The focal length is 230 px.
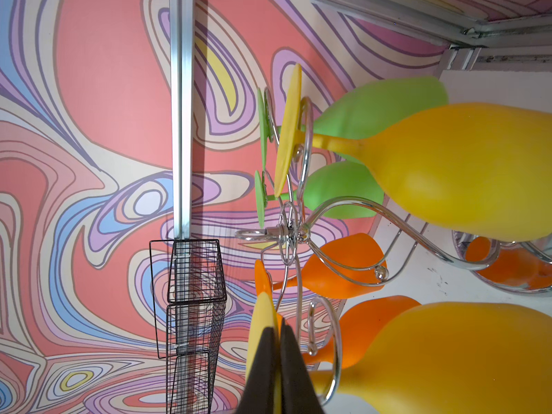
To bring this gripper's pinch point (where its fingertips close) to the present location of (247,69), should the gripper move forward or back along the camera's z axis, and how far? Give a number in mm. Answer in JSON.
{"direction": "forward", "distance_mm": 295}

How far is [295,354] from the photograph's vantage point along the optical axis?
0.075 meters

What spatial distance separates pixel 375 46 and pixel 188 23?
0.315 meters

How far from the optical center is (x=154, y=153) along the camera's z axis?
42.2cm

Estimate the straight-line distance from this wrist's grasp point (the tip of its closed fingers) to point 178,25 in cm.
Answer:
37.9

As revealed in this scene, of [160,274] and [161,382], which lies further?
[161,382]

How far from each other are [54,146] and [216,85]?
0.939 feet

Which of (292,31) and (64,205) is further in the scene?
(64,205)

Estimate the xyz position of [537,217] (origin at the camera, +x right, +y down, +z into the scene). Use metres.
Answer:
(0.144, 0.005, 0.130)

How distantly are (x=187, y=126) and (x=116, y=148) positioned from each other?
14.4 centimetres

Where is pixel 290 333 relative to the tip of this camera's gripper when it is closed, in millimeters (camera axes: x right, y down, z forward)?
(7, -7, -9)

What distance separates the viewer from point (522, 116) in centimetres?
13.8

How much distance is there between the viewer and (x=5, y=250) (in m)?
0.452

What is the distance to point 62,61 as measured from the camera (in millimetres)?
333

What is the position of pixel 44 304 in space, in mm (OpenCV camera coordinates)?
(-534, 209, 528)

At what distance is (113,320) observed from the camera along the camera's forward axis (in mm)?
590

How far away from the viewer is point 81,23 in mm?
317

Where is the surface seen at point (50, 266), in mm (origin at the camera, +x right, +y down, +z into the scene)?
(-479, 117, 487)

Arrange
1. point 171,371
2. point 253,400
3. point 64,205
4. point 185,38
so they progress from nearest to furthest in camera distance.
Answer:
point 253,400 < point 185,38 < point 64,205 < point 171,371

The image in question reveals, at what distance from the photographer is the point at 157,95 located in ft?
1.245

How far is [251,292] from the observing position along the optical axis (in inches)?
25.31

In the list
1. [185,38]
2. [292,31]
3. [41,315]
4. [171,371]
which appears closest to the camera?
[185,38]

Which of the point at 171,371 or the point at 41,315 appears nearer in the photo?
the point at 41,315

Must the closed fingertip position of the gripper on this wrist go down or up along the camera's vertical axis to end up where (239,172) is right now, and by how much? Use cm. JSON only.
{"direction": "up", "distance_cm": 11.6}

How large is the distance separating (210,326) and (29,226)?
0.466m

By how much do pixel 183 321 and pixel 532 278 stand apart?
0.638 meters

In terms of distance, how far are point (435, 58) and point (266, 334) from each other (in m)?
0.570
